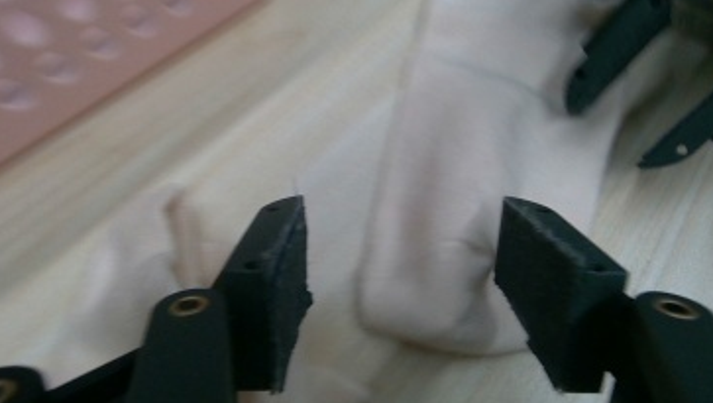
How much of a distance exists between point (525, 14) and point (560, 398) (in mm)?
150

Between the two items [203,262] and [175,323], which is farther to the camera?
[203,262]

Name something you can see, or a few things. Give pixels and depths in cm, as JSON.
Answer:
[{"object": "pale sock", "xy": [460, 193], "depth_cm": 14.1}]

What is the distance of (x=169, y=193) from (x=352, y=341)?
0.252ft

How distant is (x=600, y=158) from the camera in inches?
5.80

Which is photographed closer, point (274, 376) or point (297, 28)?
point (274, 376)

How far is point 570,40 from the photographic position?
17.4 centimetres

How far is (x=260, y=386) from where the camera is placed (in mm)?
72

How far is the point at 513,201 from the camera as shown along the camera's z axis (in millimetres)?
94

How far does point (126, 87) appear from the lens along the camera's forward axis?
161mm

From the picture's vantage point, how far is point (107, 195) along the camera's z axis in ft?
0.465

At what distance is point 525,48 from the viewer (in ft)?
0.563

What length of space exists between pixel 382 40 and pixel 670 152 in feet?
0.360

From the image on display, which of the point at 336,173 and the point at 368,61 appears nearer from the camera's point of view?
the point at 336,173

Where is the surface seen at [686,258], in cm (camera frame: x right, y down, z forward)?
(10.3, 1.8, 13.0)

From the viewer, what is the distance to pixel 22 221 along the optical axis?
0.137 m

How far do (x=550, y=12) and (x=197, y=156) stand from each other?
0.157m

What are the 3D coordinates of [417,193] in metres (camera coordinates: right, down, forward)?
(0.020, -0.003, 0.142)
